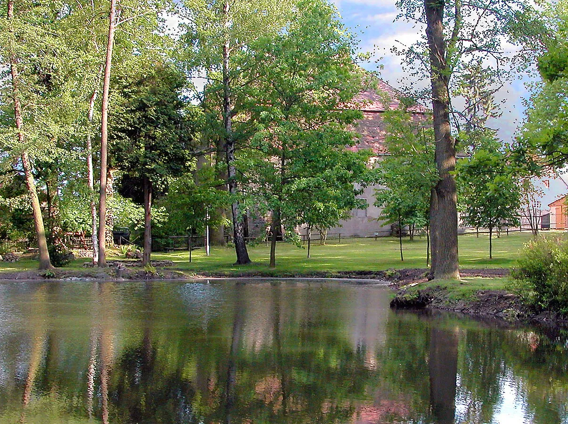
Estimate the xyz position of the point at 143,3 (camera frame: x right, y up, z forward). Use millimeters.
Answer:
(-7076, 10558, 35406)

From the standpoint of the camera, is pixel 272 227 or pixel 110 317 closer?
pixel 110 317

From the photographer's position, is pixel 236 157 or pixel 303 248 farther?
pixel 303 248

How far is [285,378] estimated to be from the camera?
8.93 meters

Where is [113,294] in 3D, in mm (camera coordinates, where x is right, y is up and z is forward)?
(-5321, -2598, 21619)

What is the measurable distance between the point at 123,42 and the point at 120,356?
2840 centimetres

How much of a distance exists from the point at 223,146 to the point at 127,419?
30524mm

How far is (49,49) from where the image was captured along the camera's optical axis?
34224 millimetres

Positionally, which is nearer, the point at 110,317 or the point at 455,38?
the point at 110,317

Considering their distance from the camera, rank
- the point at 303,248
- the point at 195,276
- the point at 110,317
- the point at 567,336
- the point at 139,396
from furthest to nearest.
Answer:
1. the point at 303,248
2. the point at 195,276
3. the point at 110,317
4. the point at 567,336
5. the point at 139,396

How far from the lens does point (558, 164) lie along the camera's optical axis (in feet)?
35.0

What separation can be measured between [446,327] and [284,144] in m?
19.8

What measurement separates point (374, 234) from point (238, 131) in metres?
25.4

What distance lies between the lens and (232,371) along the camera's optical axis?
939cm

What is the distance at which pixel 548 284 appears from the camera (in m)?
15.0

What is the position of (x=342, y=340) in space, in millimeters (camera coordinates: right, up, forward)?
(1067, -2329, 12311)

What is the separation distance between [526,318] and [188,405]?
1009 centimetres

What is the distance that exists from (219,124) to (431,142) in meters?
14.5

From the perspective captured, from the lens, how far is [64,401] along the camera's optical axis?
25.6 ft

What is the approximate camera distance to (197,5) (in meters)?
33.1

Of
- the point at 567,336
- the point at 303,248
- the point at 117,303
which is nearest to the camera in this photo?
the point at 567,336

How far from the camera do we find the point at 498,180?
11.2 m

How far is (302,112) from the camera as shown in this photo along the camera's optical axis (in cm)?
3282
